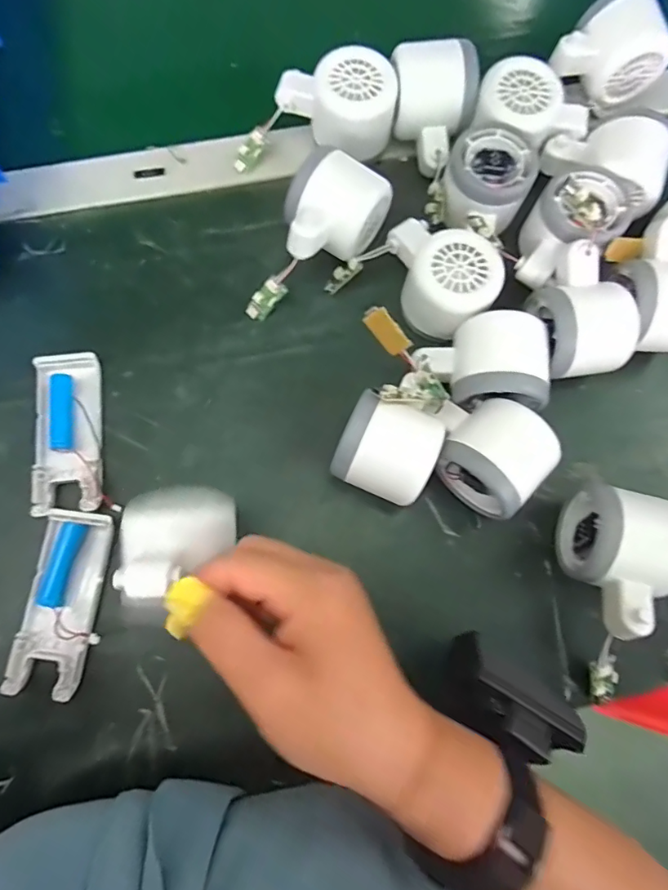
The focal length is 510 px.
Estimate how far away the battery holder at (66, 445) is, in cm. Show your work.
Edge pixels: (79, 352), (79, 510)
Real size: about 10.2 cm
Apparent size = 510 - 352 = 158 px
Distance from the camera = focal length * real size / apparent size = 510 * 10.2 / 158 = 32.9 cm
